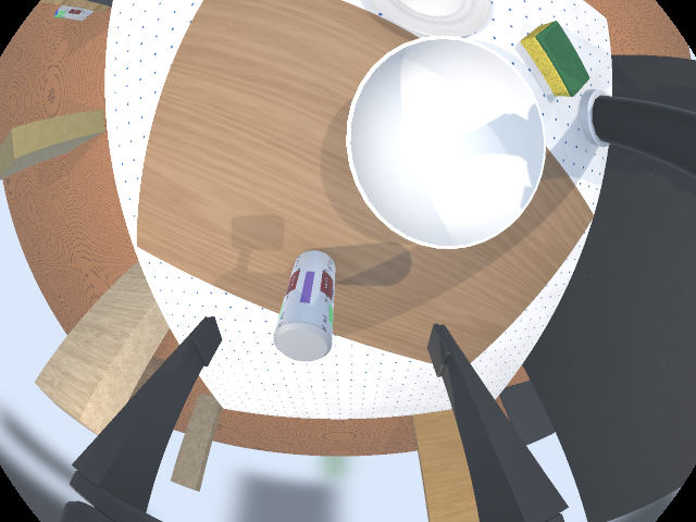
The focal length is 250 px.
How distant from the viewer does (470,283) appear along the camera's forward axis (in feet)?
1.130

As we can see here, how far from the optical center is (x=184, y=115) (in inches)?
8.56

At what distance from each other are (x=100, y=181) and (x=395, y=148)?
1.976m

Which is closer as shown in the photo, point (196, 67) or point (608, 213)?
point (196, 67)

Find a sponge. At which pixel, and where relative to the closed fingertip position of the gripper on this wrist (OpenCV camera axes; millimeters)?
[548, 67], offset (252, -262, 66)

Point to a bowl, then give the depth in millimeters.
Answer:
(446,141), 242 millimeters

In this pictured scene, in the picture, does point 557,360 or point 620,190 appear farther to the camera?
point 557,360

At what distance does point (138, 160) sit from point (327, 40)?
28.2cm

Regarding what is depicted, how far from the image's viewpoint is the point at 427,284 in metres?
0.343

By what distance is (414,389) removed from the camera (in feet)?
1.610

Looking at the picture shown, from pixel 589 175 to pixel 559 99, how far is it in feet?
0.455

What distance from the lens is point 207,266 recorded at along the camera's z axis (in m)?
0.323

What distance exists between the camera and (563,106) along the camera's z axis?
204mm

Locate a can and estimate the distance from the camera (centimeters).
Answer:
(308,309), 21.4 centimeters

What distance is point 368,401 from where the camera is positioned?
511mm

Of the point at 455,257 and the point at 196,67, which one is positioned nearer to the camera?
the point at 196,67

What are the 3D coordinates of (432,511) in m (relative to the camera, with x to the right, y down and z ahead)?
(0.667, 1.984, 1.191)

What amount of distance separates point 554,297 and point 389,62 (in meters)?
0.485

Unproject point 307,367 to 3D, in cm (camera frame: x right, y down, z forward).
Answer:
(-7.6, 19.8, 43.6)

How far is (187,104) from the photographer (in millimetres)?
211
